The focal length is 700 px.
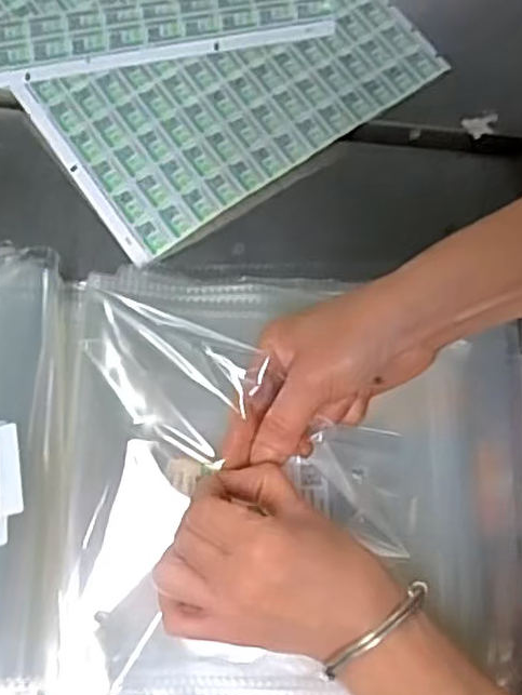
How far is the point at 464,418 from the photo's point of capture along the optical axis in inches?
19.77

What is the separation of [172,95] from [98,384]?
0.236 metres

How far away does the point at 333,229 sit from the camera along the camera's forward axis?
0.539 metres

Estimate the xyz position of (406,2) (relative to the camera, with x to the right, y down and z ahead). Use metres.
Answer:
(0.104, -0.254, 0.602)

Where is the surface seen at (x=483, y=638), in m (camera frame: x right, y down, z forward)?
(0.134, 0.181, 0.431)

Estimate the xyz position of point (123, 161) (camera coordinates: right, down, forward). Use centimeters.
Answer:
(-10.3, -13.0, 52.6)

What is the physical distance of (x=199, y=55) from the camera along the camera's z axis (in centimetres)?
56.0

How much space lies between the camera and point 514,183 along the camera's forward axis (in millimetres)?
568

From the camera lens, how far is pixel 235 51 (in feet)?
1.855

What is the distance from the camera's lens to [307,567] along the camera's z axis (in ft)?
1.005

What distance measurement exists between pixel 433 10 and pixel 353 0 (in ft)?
0.201

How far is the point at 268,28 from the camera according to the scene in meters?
0.575

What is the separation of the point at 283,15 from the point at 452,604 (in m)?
0.442

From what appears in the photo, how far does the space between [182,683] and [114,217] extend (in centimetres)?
31.9

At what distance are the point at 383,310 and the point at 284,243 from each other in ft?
0.587

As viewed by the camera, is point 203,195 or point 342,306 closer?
point 342,306

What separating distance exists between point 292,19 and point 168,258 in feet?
0.699

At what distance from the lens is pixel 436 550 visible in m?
0.459

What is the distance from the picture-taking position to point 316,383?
14.26 inches
